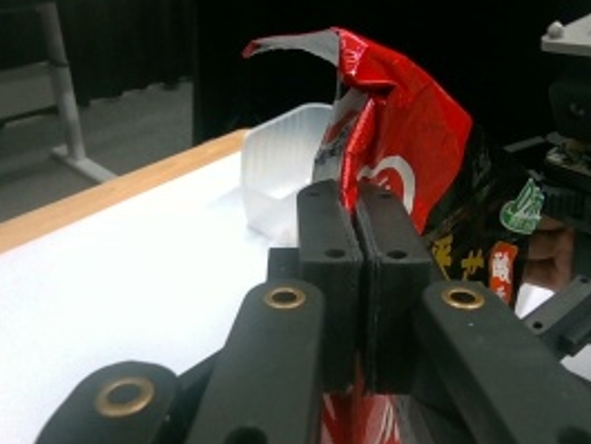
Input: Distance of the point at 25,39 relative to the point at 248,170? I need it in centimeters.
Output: I'd say 175.2 centimeters.
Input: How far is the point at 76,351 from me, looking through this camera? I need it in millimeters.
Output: 345 millimeters from the camera.
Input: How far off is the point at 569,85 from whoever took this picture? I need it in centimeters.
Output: Close to 20.4 centimeters.
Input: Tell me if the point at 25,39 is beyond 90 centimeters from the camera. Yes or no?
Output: yes
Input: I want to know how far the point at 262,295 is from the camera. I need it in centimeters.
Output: 7.9 centimeters.
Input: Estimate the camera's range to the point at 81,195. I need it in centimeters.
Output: The camera is 52.9 centimeters from the point at 81,195.
